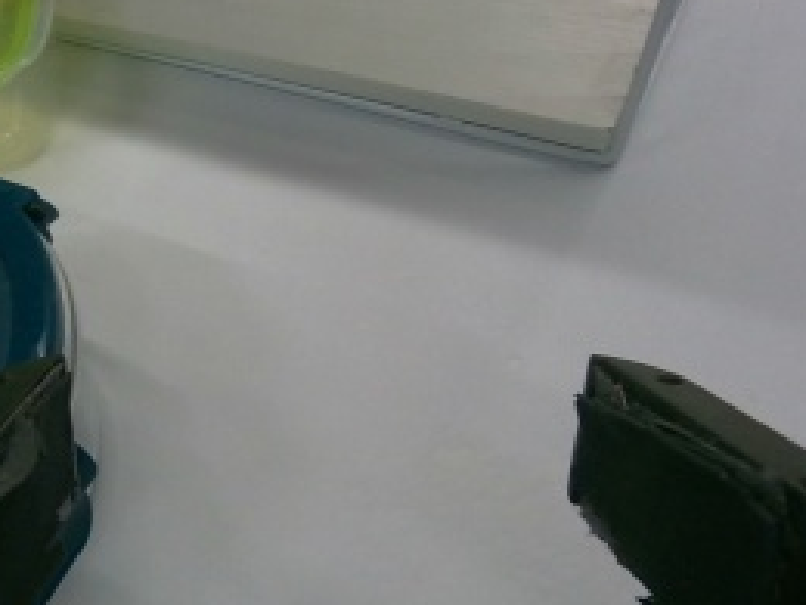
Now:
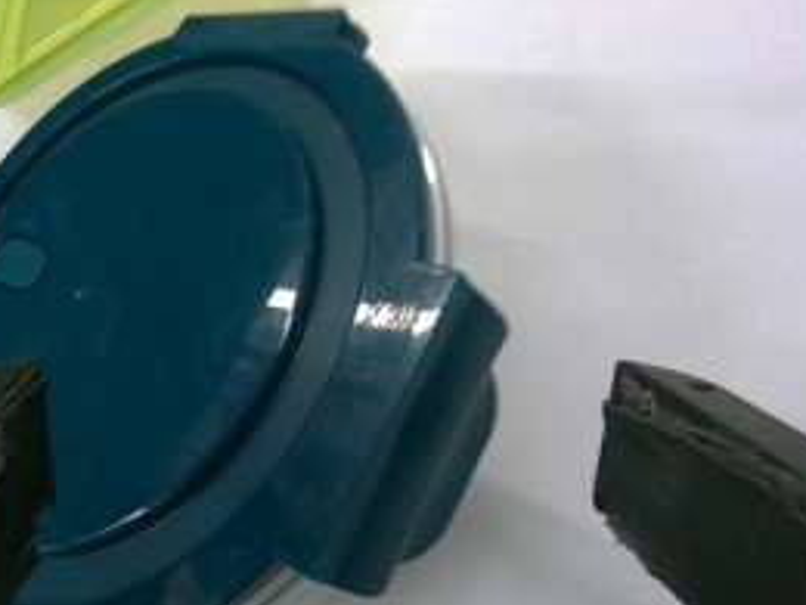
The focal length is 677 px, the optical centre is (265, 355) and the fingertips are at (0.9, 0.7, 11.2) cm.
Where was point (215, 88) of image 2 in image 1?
out of view
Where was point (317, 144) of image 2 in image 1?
out of view
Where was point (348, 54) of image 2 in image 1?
[28, 229]
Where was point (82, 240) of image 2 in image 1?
out of view
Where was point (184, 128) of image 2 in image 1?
out of view
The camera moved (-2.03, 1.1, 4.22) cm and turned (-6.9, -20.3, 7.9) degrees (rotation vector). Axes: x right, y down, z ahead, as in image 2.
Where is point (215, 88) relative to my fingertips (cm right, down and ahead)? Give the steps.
Same point in image 1: out of view, so can't triangulate
Estimated depth ≈ 15.1 cm
Right of the camera = (x - centre x) · depth / focal length = (215 - 265) · 15.1 / 677 = -1.1 cm
Down from the camera = (y - centre y) · depth / focal length = (88 - 355) · 15.1 / 677 = -6.0 cm
Offset = (right, down, depth) - fingertips = (-1.1, -6.0, 15.1) - (0.9, 0.7, 11.2) = (-2.0, -6.7, 3.9) cm
Between the fingers? no
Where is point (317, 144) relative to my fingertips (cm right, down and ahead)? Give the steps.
Same point in image 1: out of view, so can't triangulate
Estimated depth ≈ 12.8 cm
Right of the camera = (x - centre x) · depth / focal length = (317 - 265) · 12.8 / 677 = 1.0 cm
Down from the camera = (y - centre y) · depth / focal length = (144 - 355) · 12.8 / 677 = -4.0 cm
Offset = (right, down, depth) - fingertips = (1.0, -4.0, 12.8) - (0.9, 0.7, 11.2) = (0.1, -4.7, 1.6) cm
Between the fingers? no
